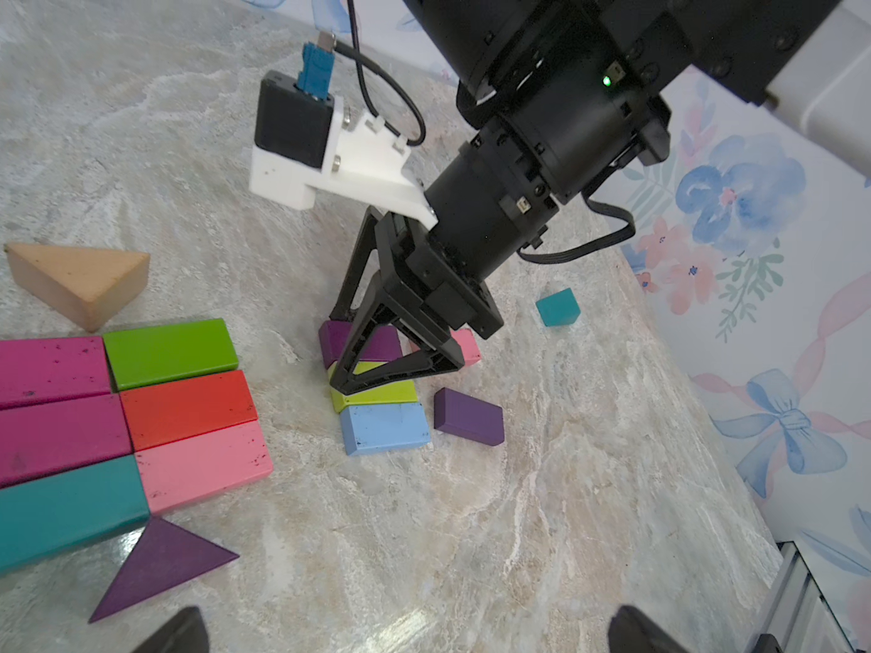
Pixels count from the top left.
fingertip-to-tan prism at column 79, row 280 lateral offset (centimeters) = left 15.8
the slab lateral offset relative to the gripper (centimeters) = left 16.2
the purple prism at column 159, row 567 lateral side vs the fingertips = left
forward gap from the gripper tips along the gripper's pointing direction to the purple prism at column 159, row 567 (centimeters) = 6.2
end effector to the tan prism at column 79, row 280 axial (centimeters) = 13.8
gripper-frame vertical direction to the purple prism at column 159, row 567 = down
